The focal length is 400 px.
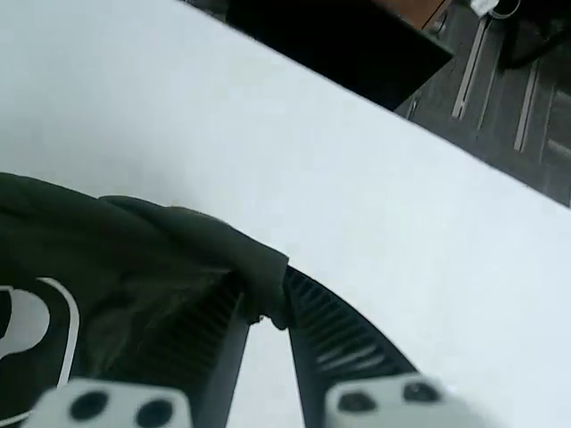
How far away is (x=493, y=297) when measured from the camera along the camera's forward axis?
31.0cm

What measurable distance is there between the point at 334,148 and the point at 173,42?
15.0 cm

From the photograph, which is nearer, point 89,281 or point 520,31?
point 89,281

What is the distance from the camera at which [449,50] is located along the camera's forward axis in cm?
85.3

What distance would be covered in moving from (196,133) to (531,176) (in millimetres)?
1247

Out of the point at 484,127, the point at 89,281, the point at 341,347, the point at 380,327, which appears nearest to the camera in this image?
the point at 341,347

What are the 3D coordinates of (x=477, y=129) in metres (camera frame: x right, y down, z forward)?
(0.571, -0.263, 1.253)

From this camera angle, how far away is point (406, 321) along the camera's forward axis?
0.288 meters

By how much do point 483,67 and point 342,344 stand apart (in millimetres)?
1487

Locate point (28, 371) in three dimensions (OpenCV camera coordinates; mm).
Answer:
(-144, 85, 218)

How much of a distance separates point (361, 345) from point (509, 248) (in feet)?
0.923

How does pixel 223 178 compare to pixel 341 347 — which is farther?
pixel 223 178

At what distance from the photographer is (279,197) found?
11.60 inches

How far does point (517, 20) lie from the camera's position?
1.438 m

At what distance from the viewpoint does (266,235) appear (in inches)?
11.16

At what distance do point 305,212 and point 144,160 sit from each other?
0.390 feet

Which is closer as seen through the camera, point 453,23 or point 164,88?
point 164,88

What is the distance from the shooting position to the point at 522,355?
300 millimetres

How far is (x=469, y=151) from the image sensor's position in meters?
1.217

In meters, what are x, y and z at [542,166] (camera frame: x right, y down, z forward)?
(0.784, -0.151, 1.271)

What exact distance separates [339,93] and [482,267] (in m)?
0.181

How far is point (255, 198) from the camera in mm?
290

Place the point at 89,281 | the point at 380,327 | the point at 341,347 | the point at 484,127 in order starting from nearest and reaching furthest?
the point at 341,347
the point at 89,281
the point at 380,327
the point at 484,127
